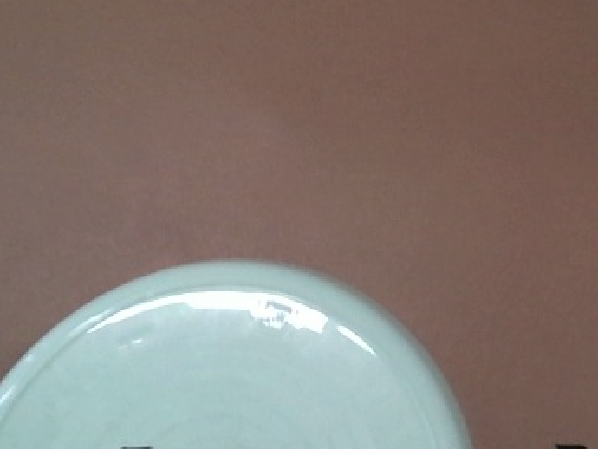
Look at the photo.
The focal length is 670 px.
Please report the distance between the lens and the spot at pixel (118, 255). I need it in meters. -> 0.267
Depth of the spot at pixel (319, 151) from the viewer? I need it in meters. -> 0.278
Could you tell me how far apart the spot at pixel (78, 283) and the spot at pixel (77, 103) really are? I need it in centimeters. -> 7.9
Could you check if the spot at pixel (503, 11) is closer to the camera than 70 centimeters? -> Yes.
